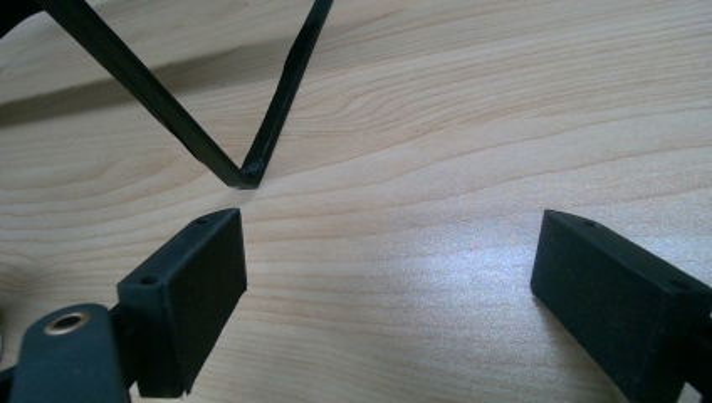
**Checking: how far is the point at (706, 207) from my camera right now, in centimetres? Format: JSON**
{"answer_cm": 12.0}

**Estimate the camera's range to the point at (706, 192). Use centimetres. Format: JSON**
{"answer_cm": 12.3}

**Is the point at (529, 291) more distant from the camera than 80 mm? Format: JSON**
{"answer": true}

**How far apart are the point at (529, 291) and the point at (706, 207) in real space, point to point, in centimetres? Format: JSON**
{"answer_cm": 6.8}

